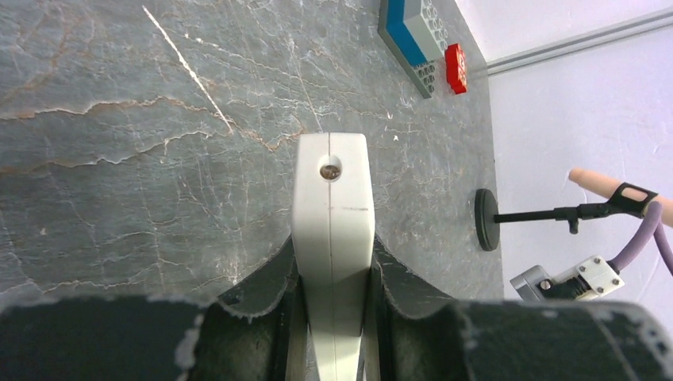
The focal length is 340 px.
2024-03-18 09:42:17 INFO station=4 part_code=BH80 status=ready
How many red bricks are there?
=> There is one red brick.
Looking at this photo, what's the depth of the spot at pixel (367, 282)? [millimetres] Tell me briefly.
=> 95 mm from the camera.
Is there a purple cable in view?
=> Yes, a purple cable is visible at the right side.
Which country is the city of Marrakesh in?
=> Morocco
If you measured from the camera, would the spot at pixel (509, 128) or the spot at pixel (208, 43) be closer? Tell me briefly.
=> Closer: the spot at pixel (208, 43)
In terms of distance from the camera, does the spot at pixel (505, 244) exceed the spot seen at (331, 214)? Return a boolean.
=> True
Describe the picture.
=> A white and black gripper is held over a dark, veined stone-look surface, with some studded toy bricks at the top and a black stand, a peach-coloured rod and a purple cable on the right.
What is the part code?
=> BH80
